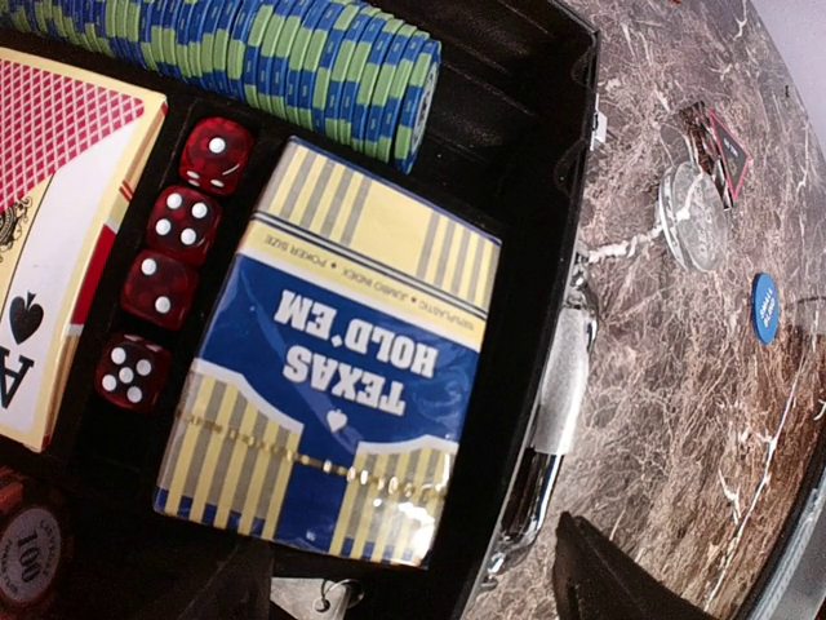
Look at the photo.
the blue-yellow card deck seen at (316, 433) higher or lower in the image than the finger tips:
Higher.
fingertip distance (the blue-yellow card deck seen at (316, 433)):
35 mm.
